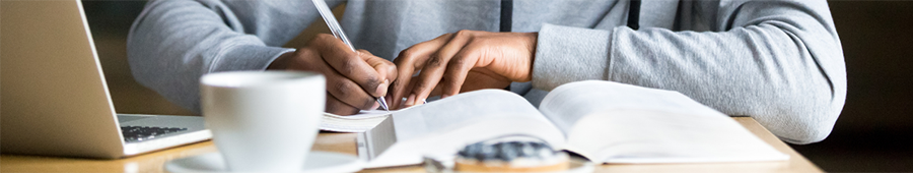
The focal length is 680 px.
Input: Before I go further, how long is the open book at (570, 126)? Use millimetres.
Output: 390 mm
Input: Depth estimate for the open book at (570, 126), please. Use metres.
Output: 0.623 m
